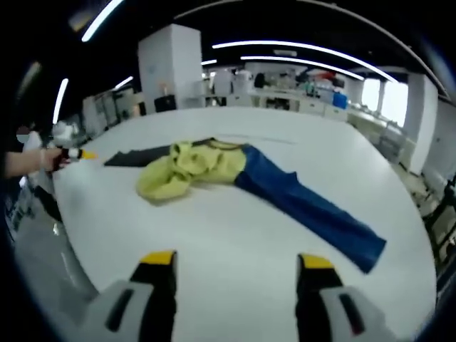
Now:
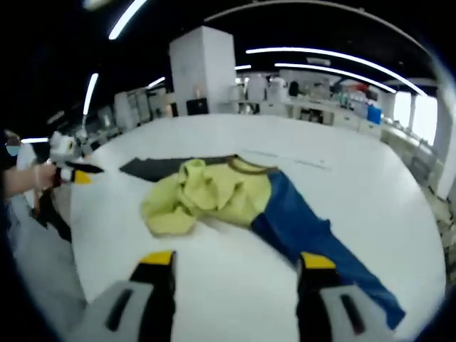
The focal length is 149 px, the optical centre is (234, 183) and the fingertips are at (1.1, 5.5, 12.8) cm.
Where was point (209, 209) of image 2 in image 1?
[200, 173]
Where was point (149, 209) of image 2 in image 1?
[147, 183]
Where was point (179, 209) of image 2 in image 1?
[175, 178]
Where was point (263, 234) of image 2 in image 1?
[245, 186]
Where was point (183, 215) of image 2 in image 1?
[178, 182]
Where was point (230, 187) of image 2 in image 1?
[214, 157]
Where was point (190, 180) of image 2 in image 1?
[181, 155]
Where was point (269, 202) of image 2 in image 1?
[246, 166]
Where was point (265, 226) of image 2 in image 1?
[246, 181]
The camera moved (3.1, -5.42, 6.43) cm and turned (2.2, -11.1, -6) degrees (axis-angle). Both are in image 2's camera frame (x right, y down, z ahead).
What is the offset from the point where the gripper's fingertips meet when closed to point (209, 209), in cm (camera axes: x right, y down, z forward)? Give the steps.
Same point in image 1: (200, 173)
Lens distortion: small
With the camera's turn undone = (200, 173) rotated by (-2.2, 11.1, 6) degrees = (230, 177)
Shift in y = 177 - 209 = -32 px
Pixels from centre = 177 - 183 = -6 px
Depth = (focal length * move down - pixels from centre * move ahead) / shift = (149 * (-5.42) - (-6) * 6.43) / (-32) = (-807.58 - (-38.58)) / (-32) = -769 / (-32) = 24.0 cm
Right of the camera = (x - centre x) * depth / focal length = (209 - 234) * 24.0 / 149 = -4.0 cm
Down from the camera = (y - centre y) * depth / focal length = (209 - 183) * 24.0 / 149 = 4.2 cm
From the fingertips = (right, down, depth) - fingertips = (-4.0, 4.2, 24.0) - (1.1, 5.5, 12.8) = (-5.1, -1.3, 11.2) cm
Between the fingers? no
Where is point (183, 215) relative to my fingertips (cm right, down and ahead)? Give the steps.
Same point in image 1: (178, 182)
Lens distortion: too large to triangulate
Estimated depth ≈ 24.0 cm
Right of the camera ≈ -8.6 cm
Down from the camera ≈ 5.4 cm
From the fingertips = (right, down, depth) - fingertips = (-8.6, 5.4, 24.0) - (1.1, 5.5, 12.8) = (-9.7, -0.1, 11.2) cm
Between the fingers? no
